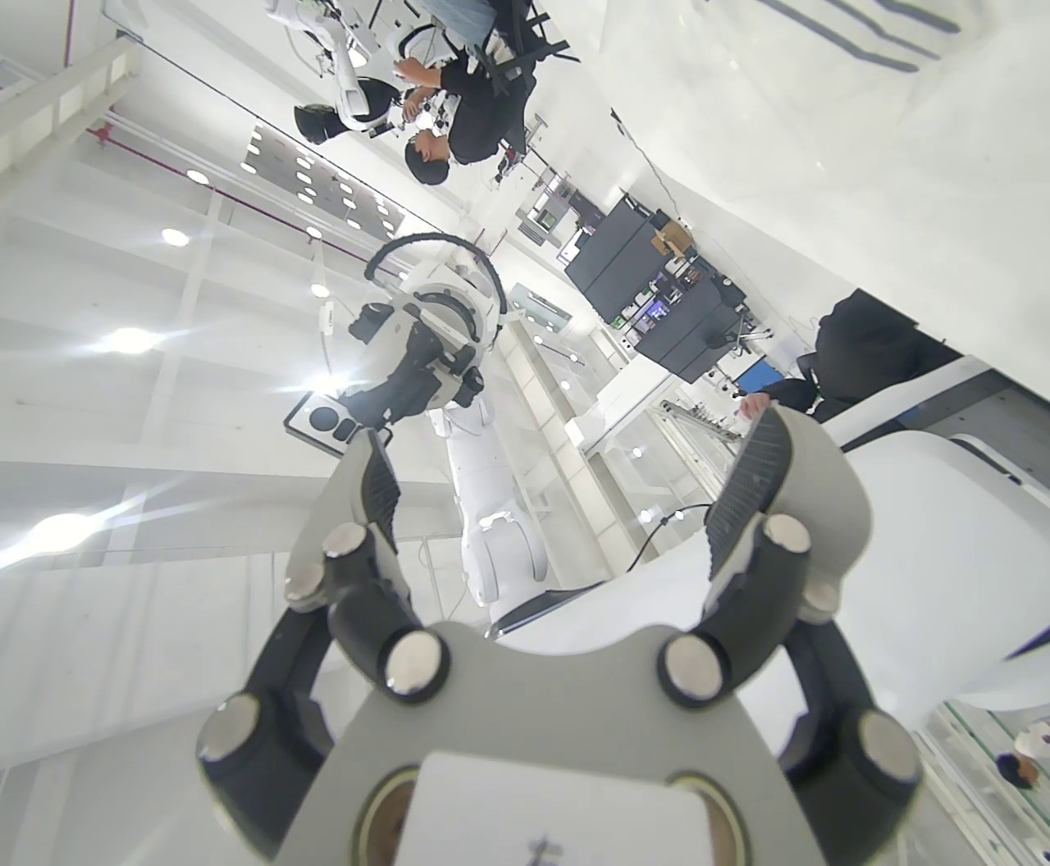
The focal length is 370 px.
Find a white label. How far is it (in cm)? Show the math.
Position in the image: (476, 810)
Endpoints: (409, 809), (705, 809)
Size in pixels = 705 - 409 = 296 px
Actual size ~ 3.4 cm
Depth = focal length * actual size / size in pixels = 370 * 3.4 / 296 = 4.2 cm
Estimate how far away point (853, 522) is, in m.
0.075
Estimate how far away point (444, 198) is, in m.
6.082
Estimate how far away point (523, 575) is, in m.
0.561
